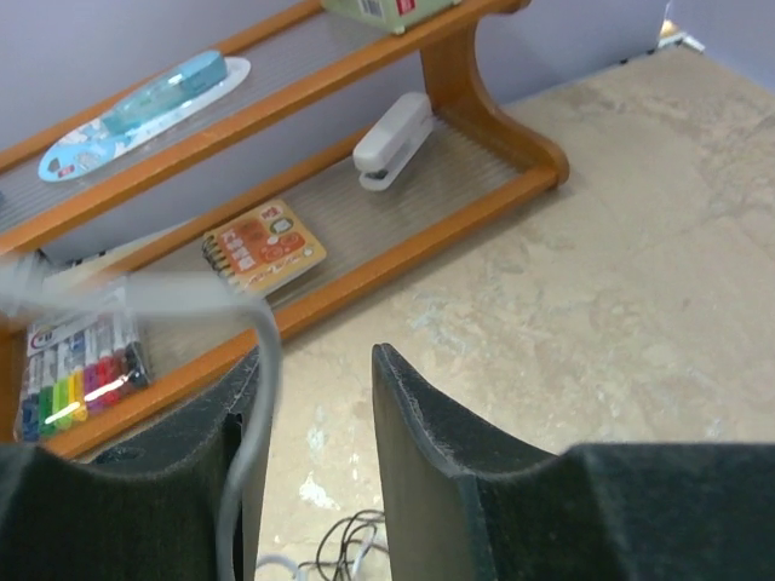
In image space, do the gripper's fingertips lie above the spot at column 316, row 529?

Yes.

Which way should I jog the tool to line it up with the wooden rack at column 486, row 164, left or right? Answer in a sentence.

In the photo, the wooden rack at column 486, row 164 is found to the right of the gripper.

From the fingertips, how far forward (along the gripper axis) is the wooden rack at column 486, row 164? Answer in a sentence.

The forward distance from the fingertips along the gripper's axis to the wooden rack at column 486, row 164 is 306 millimeters.

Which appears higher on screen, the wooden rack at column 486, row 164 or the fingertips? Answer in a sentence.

In the 2D image, the wooden rack at column 486, row 164 appears higher than the fingertips.

